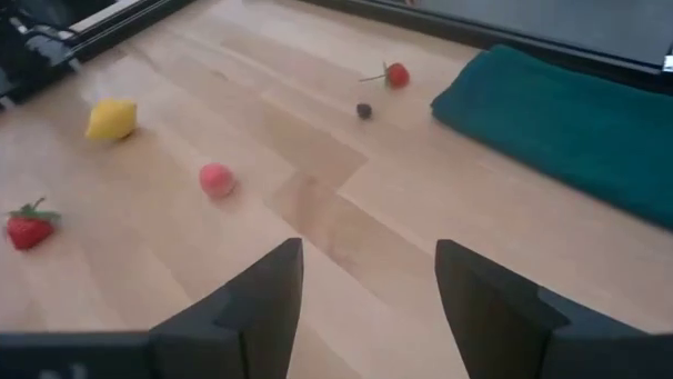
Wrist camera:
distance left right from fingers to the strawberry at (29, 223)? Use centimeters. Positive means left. 31
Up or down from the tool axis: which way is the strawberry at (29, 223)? down
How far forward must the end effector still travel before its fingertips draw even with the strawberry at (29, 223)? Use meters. 0.21
